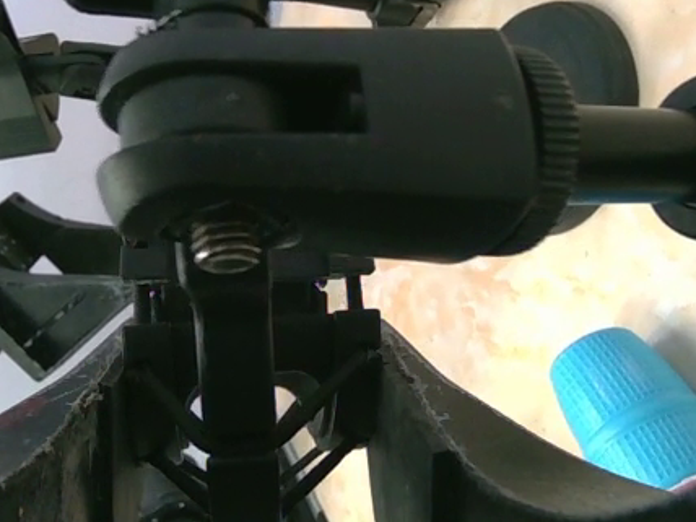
[request] what depth is point (334, 417) at
I need it in inches. Digits only.
[reply] 5.1
[request] Find the distance between point (630, 8) and point (334, 417). I need it in inches. Digits only.
[reply] 9.9
[request] In three-dimensional space, how far apart are point (62, 269) and point (431, 410)? I need it in inches. Digits only.
[reply] 18.6
[request] Estimate how far from the lens point (62, 269) is. I need it in inches. Digits only.
[reply] 20.1
[request] Is distance camera to point (630, 8) smaller than 7 inches? (Y/N)
[reply] N
[request] Which is the more faraway one, point (638, 412) or point (431, 410)?
[reply] point (638, 412)
[request] Does point (444, 313) sit beyond the 30 inches mark from the camera? (Y/N)
[reply] N
